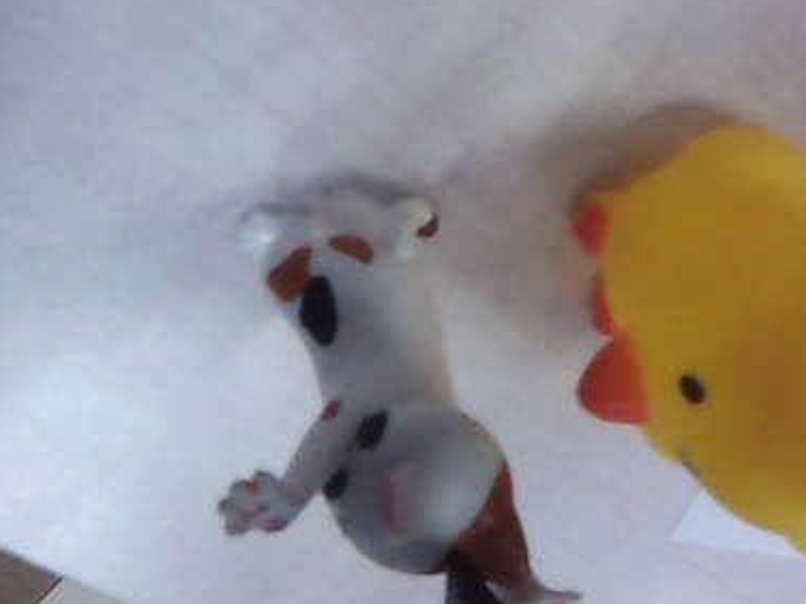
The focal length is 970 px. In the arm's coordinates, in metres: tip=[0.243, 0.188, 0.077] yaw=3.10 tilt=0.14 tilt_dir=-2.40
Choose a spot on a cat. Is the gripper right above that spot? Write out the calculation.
Cat: pixel (380, 410)
Going straight down, the gripper lands at: (193, 304)
Gap right in the image ≈ 0.021 m
Gap up in the image ≈ 0.008 m (as if seen from straight overhead; perspective puts the point's pixel below the landing spot)
Image right, in the arm's axes = (cos(yaw), sin(yaw)) = (cos(3.10), sin(3.10)) = (-0.999, 0.042)
Image up, in the arm's axes = (-sin(yaw), cos(yaw)) = (-0.042, -0.999)
Move = gap right · image right + gap up · image up = 0.021 · (-0.999, 0.042) + 0.008 · (-0.042, -0.999) = (-0.021, -0.007) m
Target = tip + move = (0.243, 0.188) + (-0.021, -0.007) = (0.222, 0.181) m
Length of the move = √((-0.021)² + (-0.007)²) = 0.022 m
Lined up (within 0.02 m)? 0.022 ≥ 0.02, so no
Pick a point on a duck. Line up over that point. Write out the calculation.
Duck: pixel (783, 345)
Going straight down, the gripper lands at: (193, 304)
Gap right in the image ≈ 0.064 m
Gap up in the image ≈ 0.014 m (as if seen from straight overhead; perspective puts the point's pixel below the landing spot)
Image right, in the arm's axes = (cos(yaw), sin(yaw)) = (cos(3.10), sin(3.10)) = (-0.999, 0.042)
Image up, in the arm's axes = (-sin(yaw), cos(yaw)) = (-0.042, -0.999)
Move = gap right · image right + gap up · image up = 0.064 · (-0.999, 0.042) + 0.014 · (-0.042, -0.999) = (-0.065, -0.011) m
Target = tip + move = (0.243, 0.188) + (-0.065, -0.011) = (0.178, 0.177) m
Length of the move = √((-0.065)² + (-0.011)²) = 0.066 m
Lined up to begin with (within 0.02 m)? 0.066 ≥ 0.02, so no
